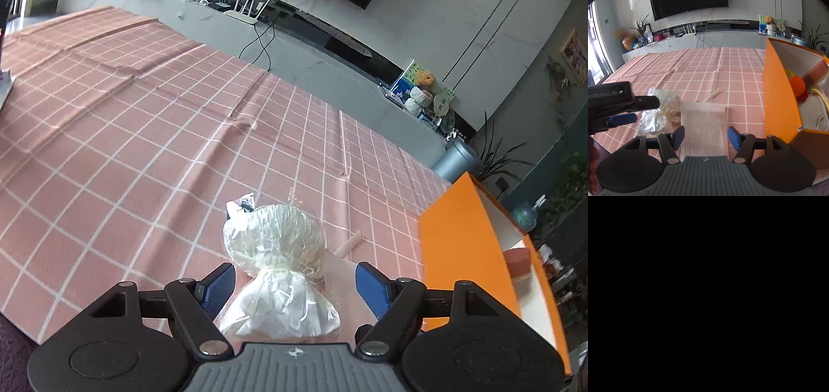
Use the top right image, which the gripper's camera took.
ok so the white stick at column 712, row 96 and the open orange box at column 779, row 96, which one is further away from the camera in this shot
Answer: the white stick
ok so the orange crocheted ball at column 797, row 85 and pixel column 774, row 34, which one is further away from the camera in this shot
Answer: pixel column 774, row 34
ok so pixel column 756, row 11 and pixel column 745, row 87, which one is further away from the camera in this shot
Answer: pixel column 756, row 11
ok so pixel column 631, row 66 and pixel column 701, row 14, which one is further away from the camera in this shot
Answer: pixel column 701, row 14
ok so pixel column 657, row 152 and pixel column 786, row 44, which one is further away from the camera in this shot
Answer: pixel column 786, row 44
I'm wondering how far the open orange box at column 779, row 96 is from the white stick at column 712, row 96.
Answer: approximately 167 mm
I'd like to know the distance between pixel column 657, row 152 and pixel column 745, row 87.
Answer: approximately 253 mm
